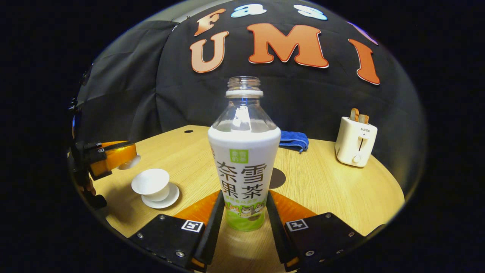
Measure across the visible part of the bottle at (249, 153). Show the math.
Actual span: about 4.8 cm
Edge pixels: (210, 147), (274, 158)
Span in pixels = sqrt((274 - 210)^2 + (158 - 147)^2) = 65 px
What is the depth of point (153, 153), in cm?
40.8
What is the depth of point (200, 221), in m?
0.07
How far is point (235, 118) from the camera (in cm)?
8.2
